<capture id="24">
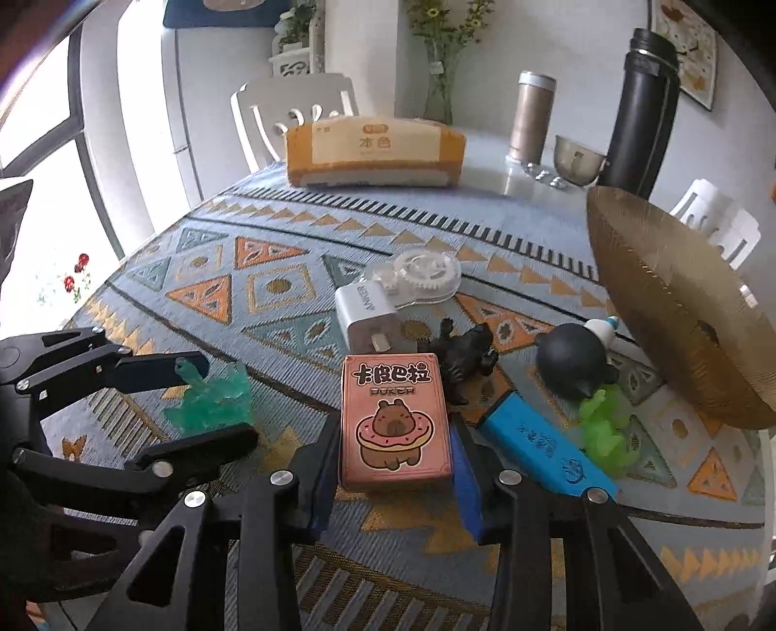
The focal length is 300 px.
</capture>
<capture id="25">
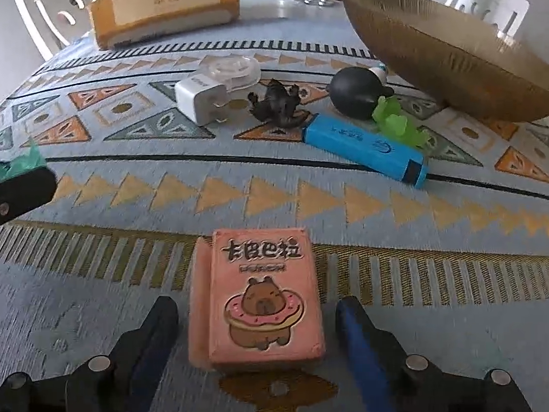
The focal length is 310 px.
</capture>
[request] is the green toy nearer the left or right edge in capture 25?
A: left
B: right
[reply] B
